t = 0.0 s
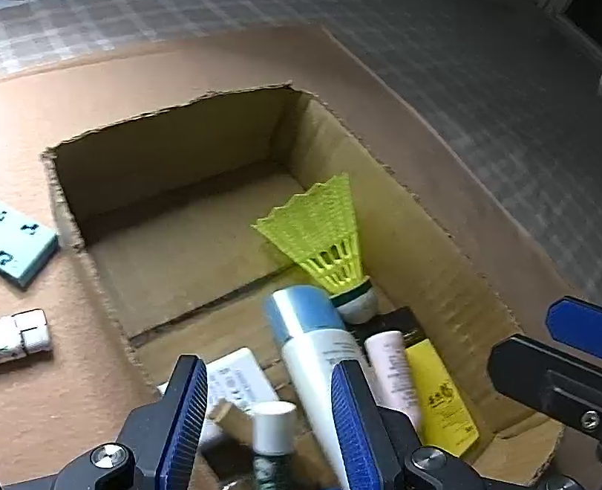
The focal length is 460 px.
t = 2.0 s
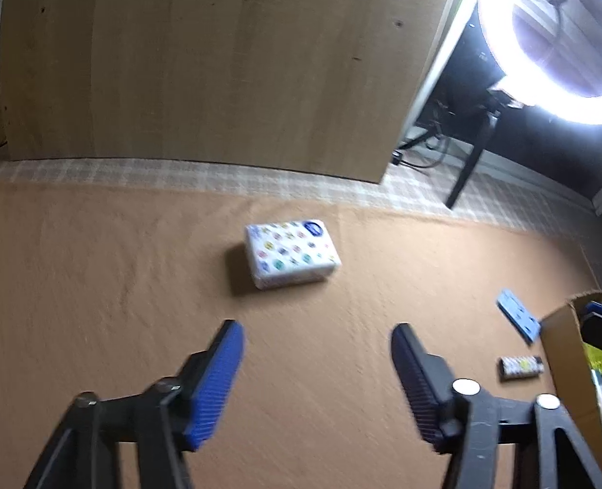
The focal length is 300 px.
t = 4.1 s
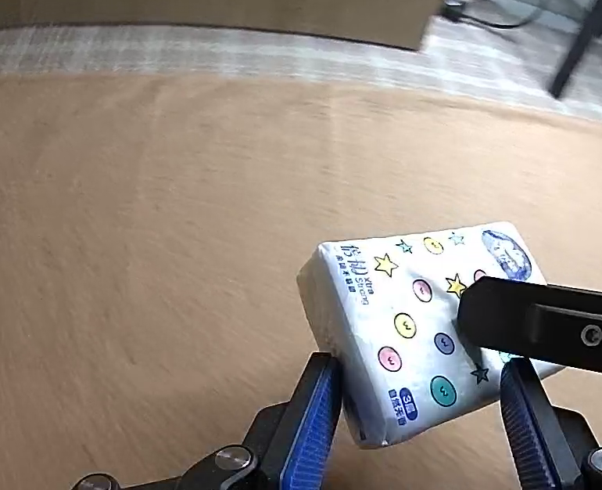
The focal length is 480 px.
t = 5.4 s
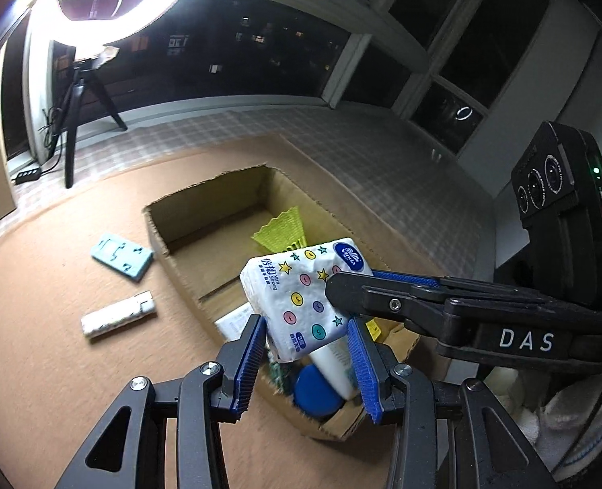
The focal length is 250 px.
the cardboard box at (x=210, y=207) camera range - 26.8 centimetres
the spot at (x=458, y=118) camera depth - 107.1 centimetres
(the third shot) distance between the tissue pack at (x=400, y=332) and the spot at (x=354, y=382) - 1.6 centimetres
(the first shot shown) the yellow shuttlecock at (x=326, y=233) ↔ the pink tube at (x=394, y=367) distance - 7.9 centimetres
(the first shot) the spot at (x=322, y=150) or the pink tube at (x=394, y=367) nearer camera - The pink tube at (x=394, y=367)
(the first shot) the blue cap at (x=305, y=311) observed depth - 22.2 centimetres
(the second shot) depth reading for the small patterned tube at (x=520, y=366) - 24.1 centimetres
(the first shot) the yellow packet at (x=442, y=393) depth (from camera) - 24.2 centimetres
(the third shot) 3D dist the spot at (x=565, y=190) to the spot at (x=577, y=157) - 3.9 centimetres
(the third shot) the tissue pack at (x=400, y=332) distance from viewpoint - 10.8 centimetres
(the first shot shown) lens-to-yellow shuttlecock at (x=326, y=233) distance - 24.5 centimetres
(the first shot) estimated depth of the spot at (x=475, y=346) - 24.5 centimetres
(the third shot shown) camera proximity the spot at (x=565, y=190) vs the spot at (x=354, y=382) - The spot at (x=354, y=382)
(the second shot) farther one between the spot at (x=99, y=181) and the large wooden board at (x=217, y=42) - The spot at (x=99, y=181)
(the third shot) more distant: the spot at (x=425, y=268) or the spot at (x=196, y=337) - The spot at (x=196, y=337)
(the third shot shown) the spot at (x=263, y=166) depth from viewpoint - 22.6 centimetres
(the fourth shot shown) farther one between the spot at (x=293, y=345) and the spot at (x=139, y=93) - The spot at (x=139, y=93)
